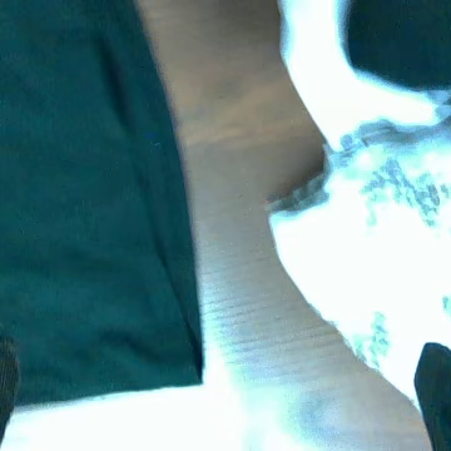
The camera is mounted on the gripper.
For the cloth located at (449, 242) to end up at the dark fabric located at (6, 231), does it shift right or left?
Left.
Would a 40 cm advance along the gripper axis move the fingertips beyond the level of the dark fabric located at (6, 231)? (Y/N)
Y.
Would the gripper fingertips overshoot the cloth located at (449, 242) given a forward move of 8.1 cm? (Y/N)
N.
